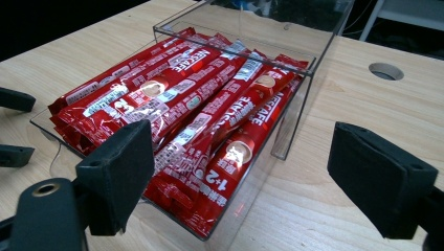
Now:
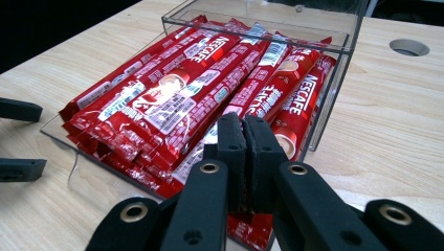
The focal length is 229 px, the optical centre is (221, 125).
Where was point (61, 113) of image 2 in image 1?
[49, 107]
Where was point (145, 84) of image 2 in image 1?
[128, 87]
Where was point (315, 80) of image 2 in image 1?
[281, 95]
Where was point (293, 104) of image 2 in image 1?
[256, 115]
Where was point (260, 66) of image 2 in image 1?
[234, 79]
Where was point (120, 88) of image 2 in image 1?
[106, 89]
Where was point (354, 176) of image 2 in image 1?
[317, 185]
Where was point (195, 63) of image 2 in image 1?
[175, 72]
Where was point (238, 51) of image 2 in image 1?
[215, 65]
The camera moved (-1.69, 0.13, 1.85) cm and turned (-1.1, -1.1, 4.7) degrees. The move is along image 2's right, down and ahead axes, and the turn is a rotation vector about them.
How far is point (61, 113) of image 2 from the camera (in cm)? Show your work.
Same point in image 1: (49, 107)
Lens distortion: small
With the camera's turn undone = (49, 107) rotated by (1.1, 1.1, -4.7) degrees = (55, 117)
Parallax in x = 55 − 61 = -6 px, too small to triangulate
Estimated depth ≈ 12.9 cm
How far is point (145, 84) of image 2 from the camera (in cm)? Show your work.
Same point in image 1: (128, 87)
Lens distortion: small
With the camera's turn undone = (128, 87) rotated by (1.1, 1.1, -4.7) degrees = (130, 90)
Parallax in x = 130 − 145 = -15 px
Pixels from centre = 130 − 221 = -91 px
Depth = (focal length × move right − pixels from centre × move ahead) ÷ parallax = (229 × (-1.69) − (-91) × 1.85) ÷ (-15) = (-387.01 − (-168.35)) ÷ (-15) = -218.66 ÷ (-15) = 14.6 cm
